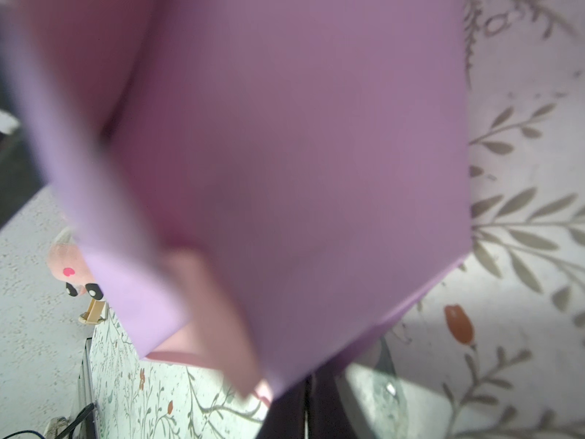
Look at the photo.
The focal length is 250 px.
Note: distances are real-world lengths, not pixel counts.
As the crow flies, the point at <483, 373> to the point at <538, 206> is 0.04 m.
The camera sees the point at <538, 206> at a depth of 0.06 m.
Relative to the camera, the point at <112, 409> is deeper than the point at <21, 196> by 0.26 m.
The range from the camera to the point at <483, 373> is 0.06 m.
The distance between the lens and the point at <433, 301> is 0.07 m.
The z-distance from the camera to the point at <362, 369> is 0.08 m.
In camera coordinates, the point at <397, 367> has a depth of 0.08 m.
